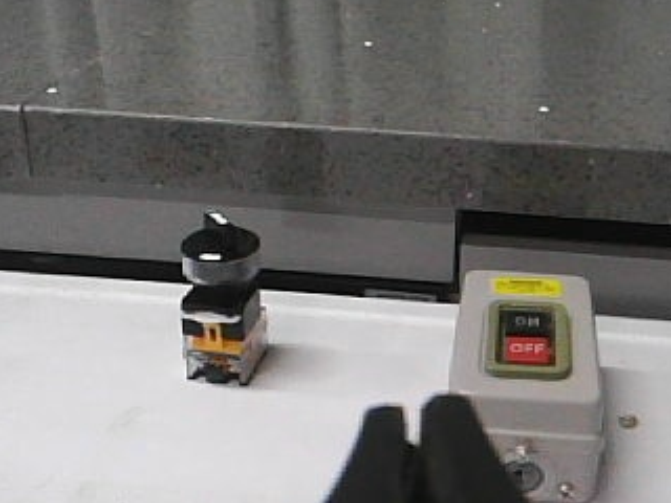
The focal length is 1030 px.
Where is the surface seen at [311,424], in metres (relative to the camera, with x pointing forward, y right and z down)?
(0.449, -0.010, 0.074)

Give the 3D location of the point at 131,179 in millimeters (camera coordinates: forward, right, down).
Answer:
(535, -104, -37)

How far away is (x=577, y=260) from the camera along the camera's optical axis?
0.52 meters

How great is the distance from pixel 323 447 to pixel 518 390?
0.10m

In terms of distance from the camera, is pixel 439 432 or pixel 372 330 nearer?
pixel 439 432

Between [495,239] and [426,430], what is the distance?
0.43 meters

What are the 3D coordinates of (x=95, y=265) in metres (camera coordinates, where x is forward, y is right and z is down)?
(0.583, -0.132, 0.007)

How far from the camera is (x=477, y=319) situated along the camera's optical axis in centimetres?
42.8

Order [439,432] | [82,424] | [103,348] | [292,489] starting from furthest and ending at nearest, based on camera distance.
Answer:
[103,348] → [82,424] → [292,489] → [439,432]

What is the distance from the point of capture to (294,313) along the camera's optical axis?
1.747 feet

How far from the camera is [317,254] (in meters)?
0.55

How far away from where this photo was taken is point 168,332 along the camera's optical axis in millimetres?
518

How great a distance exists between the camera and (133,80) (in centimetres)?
57.1

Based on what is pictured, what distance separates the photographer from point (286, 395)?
1.535ft

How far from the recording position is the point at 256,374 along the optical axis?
1.587 ft

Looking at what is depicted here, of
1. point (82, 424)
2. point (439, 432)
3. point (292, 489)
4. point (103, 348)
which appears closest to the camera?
point (439, 432)

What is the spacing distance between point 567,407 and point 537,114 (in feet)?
0.63

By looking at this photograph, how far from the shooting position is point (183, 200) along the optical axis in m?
0.55

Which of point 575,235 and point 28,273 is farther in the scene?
point 28,273

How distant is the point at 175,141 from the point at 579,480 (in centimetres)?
25.8

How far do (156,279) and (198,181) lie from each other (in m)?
0.08

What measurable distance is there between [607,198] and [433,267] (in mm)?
104

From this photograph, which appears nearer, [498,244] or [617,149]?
[617,149]
